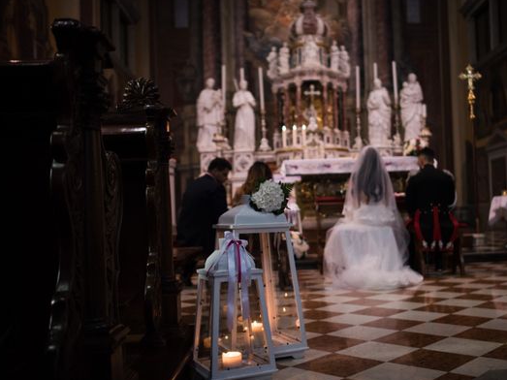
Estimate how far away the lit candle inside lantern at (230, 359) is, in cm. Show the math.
Edge pixels: (221, 359), (242, 359)
Actual span ~ 10.3 cm
Span in pixels = 242 - 221 = 21 px
Focal length ~ 540 px
Distance = focal length * actual span / span in pixels = 540 * 10.3 / 21 = 264.9 cm
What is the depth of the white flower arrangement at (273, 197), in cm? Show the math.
Edge pixels: (250, 197), (287, 205)
Actual span ~ 21.1 cm
Span in pixels = sqrt((287 - 250)**2 + (205 - 197)**2) = 38 px
Distance = focal length * actual span / span in pixels = 540 * 21.1 / 38 = 299.8 cm
